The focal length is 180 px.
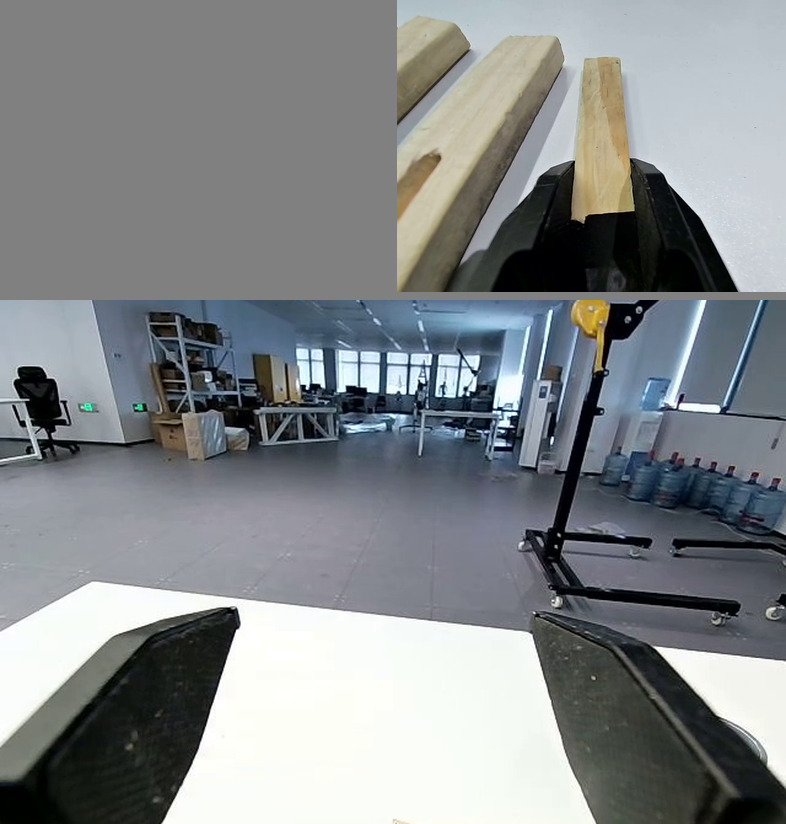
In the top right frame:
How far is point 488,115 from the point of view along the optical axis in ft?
0.303

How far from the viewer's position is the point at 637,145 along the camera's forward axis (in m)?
0.110

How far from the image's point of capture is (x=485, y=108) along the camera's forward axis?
0.096 meters

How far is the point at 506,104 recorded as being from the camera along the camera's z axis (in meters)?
0.097

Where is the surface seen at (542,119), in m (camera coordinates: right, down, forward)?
(-0.036, -0.023, 0.119)

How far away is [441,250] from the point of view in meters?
0.064

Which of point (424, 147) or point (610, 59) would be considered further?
point (610, 59)

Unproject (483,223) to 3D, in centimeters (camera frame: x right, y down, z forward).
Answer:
(-5.1, 3.1, 8.3)

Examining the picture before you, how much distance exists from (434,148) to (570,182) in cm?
6.1

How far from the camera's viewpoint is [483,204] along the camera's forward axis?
3.29 inches

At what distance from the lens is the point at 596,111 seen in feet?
0.364

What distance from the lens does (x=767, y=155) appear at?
0.103 meters

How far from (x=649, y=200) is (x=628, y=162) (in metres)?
0.027

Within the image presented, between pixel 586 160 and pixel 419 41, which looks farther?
pixel 419 41

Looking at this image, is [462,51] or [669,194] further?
[462,51]

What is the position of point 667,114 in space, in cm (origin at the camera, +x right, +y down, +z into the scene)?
(4.6, -2.6, 12.1)

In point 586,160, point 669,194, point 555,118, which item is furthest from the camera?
point 555,118

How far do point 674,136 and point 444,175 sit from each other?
115 millimetres

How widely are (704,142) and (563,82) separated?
103 millimetres

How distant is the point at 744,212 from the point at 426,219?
0.128 meters

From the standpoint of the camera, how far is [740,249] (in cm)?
7.8

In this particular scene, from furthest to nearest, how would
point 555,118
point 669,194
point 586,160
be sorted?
point 555,118
point 586,160
point 669,194

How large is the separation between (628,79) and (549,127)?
0.070 meters
